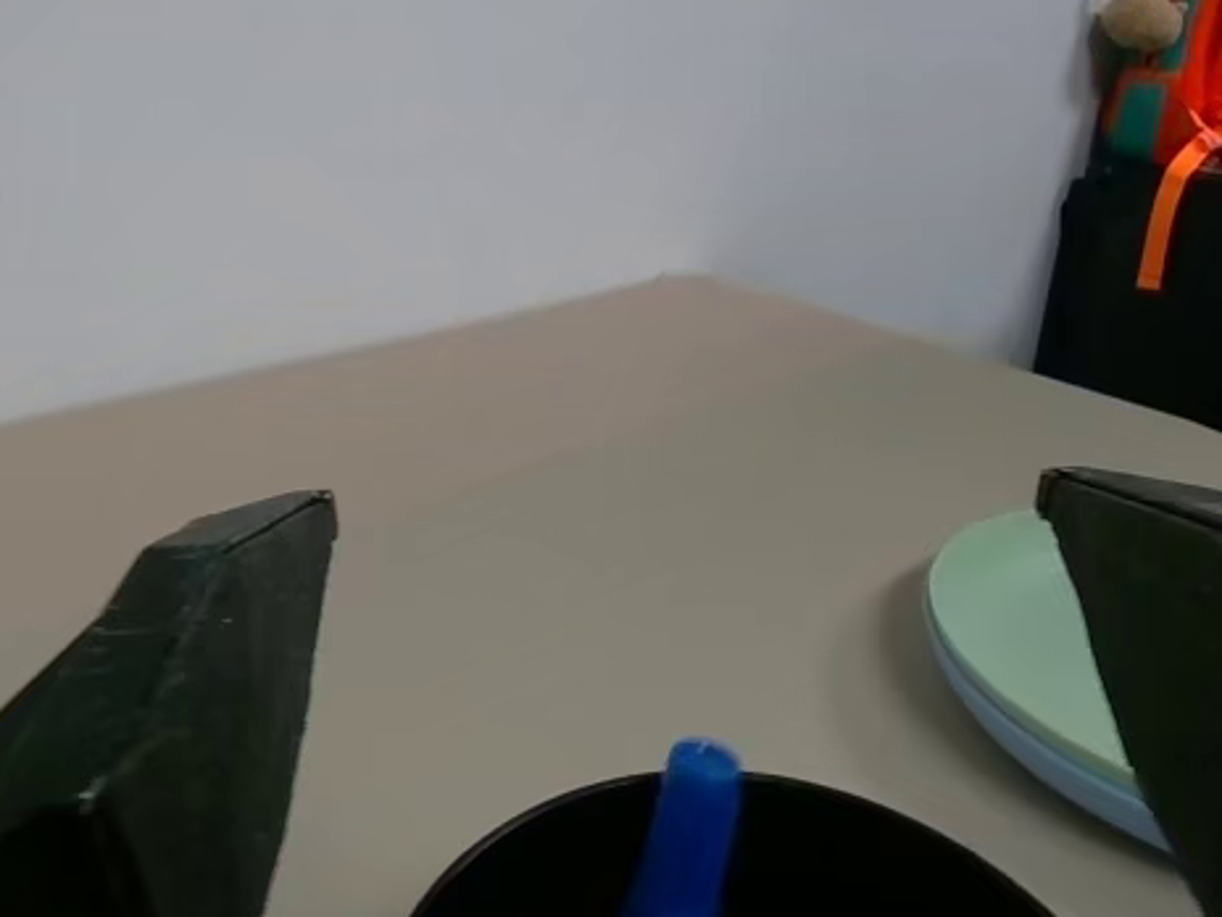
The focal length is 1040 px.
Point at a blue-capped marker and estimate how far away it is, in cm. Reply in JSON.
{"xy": [678, 857], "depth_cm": 19.3}
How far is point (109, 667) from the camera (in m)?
0.066
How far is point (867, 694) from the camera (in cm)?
34.5
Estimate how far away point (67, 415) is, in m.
0.522
